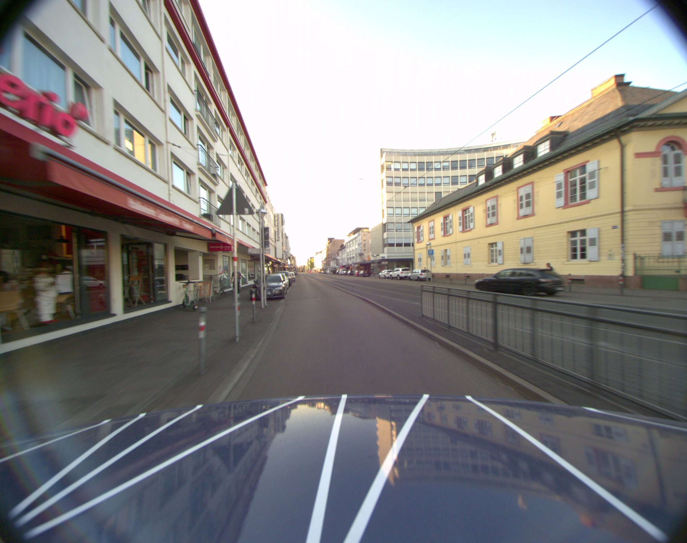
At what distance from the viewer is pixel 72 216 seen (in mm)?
5620

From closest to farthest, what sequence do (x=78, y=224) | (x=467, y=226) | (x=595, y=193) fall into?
(x=78, y=224), (x=595, y=193), (x=467, y=226)

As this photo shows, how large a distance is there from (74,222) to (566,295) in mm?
17086

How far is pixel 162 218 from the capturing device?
15.9ft

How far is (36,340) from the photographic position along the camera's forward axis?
192 inches

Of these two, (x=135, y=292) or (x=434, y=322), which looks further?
(x=135, y=292)

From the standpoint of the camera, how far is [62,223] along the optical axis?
546 cm

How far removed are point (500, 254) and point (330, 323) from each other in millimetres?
20397

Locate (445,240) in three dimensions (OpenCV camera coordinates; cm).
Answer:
(1250, -418, 2991)

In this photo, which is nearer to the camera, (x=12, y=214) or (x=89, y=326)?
(x=12, y=214)

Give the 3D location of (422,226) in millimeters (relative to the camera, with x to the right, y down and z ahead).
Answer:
(11338, -6962, 35349)

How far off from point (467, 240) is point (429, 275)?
5.59m

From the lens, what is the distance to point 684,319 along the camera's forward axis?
6315 mm

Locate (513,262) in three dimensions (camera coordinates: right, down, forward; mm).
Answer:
(14343, -1002, 20504)

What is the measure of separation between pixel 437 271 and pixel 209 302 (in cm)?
2711

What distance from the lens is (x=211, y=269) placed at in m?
15.5

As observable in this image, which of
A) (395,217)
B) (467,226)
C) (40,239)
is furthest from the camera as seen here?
(395,217)

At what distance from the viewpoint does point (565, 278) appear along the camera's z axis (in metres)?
10.7

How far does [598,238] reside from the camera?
14566 millimetres

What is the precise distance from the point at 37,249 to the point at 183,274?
6.46 m

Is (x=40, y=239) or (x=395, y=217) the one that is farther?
(x=395, y=217)

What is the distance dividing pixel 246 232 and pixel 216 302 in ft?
41.7

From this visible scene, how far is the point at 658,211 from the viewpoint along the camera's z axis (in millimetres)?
12939
